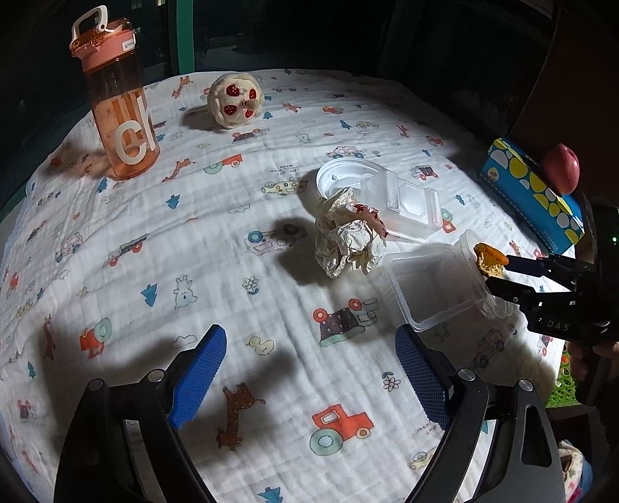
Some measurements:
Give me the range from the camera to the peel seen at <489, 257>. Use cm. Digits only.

19.4

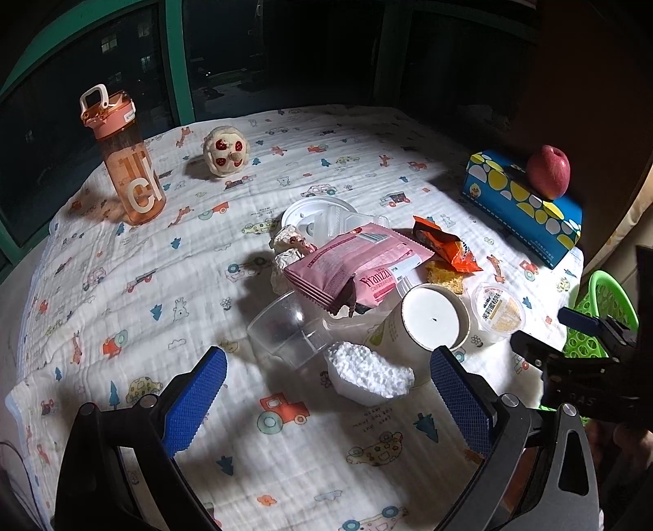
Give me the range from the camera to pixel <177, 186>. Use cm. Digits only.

37.7

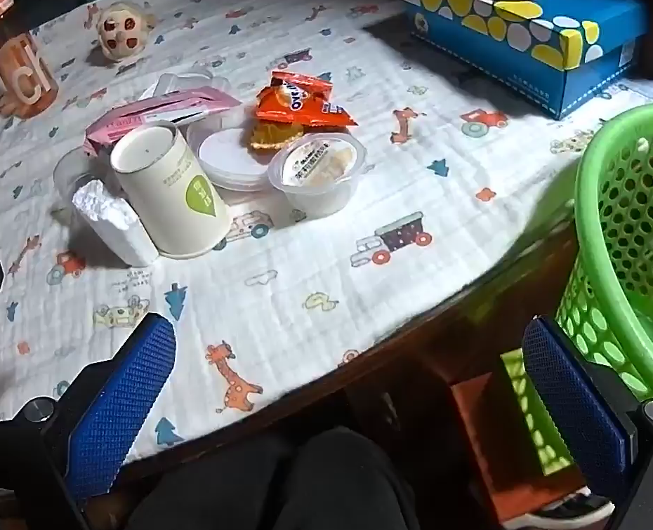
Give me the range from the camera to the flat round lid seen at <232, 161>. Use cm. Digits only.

33.7

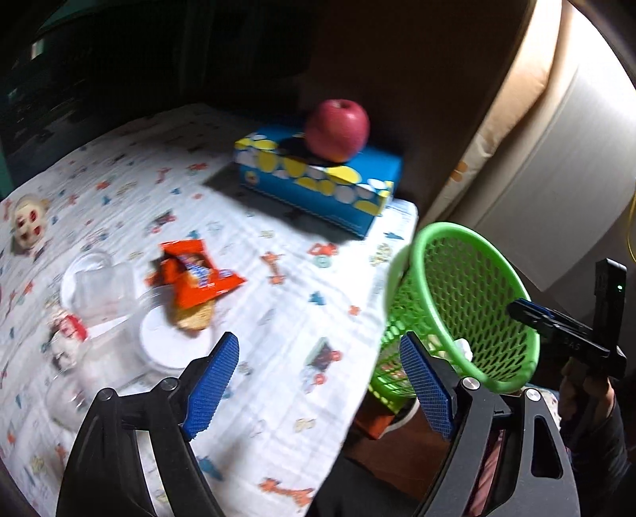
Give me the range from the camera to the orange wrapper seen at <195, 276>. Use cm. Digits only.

21.0

